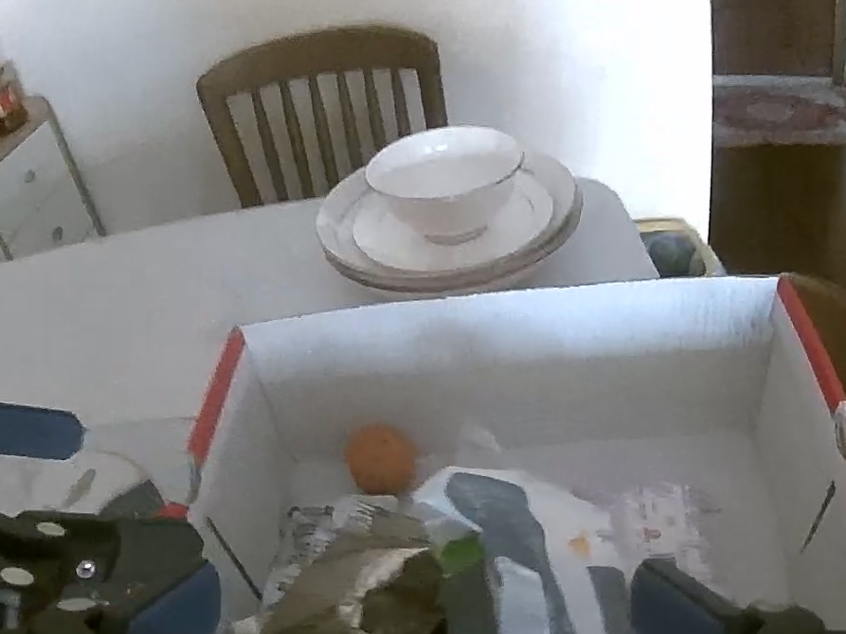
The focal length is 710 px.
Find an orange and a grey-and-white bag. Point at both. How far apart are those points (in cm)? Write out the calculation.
Orange: pixel (380, 455), depth ≈ 38.1 cm
Grey-and-white bag: pixel (520, 572), depth ≈ 21.1 cm
Offset across the image ≈ 5.9 cm
Depth offset = 38.1 - 21.1 = 17.0 cm
Total distance = sqrt(offset across the image^2 + depth offset^2) = sqrt(5.9^2 + 17.0^2) = 18.0 cm
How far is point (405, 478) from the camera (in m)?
0.384
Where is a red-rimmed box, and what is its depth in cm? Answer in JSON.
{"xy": [814, 363], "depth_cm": 27.1}
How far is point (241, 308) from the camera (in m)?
0.561
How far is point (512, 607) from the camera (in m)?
0.201
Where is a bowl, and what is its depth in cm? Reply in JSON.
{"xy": [444, 193], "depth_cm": 50.4}
